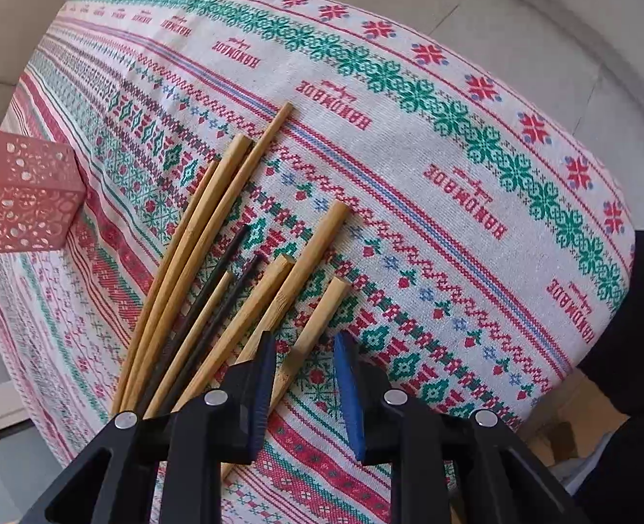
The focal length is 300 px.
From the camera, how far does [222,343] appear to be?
0.13 m

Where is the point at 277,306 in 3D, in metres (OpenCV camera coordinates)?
(-0.019, 0.019, 0.125)

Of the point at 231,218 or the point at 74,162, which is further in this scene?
the point at 74,162

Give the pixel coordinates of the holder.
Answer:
[21,199]

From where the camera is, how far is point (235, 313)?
0.14m

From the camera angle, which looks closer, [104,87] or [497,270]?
[497,270]

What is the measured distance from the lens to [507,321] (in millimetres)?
103

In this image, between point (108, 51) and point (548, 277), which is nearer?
point (548, 277)

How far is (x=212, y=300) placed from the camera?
0.444ft

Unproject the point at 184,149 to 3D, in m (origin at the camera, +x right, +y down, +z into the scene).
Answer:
(-0.073, -0.062, 0.143)

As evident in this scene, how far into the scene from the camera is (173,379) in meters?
0.15

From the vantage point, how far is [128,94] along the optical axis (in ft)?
0.50

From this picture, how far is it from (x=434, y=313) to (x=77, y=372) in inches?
11.12

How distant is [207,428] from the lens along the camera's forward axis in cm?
6.3

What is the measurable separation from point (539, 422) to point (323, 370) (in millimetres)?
110

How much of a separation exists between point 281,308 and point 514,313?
3.87 inches

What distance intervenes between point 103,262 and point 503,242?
226 mm

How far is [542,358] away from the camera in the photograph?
97mm
